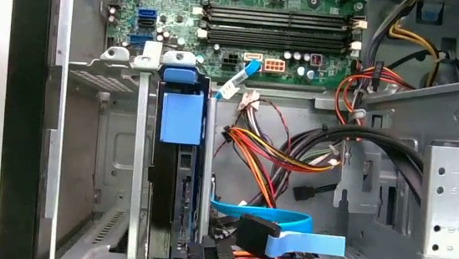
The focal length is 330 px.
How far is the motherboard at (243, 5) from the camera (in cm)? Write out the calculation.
Real span: about 24.2 cm
Endpoints: (107, 5), (364, 5)
Span in the image = 364 - 107 = 257 px
Depth = focal length * real span / span in the image = 330 * 24.2 / 257 = 31.1 cm
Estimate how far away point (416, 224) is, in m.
0.223
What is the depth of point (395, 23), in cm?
29.5
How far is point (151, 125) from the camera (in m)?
0.182
